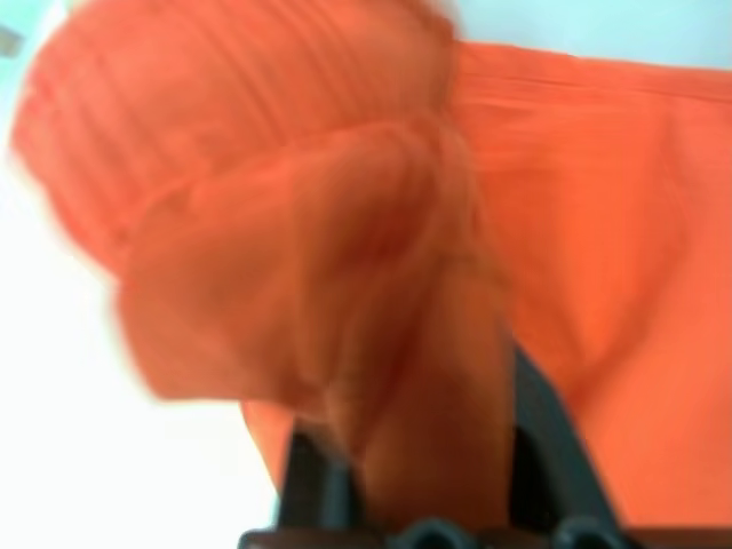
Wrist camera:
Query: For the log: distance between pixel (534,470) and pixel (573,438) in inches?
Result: 0.3 in
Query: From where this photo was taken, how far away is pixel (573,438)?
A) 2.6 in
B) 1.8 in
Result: A) 2.6 in
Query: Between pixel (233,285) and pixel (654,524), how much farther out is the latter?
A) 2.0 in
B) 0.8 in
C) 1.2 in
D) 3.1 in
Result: D) 3.1 in
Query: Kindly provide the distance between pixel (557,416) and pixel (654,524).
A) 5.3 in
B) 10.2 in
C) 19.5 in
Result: A) 5.3 in
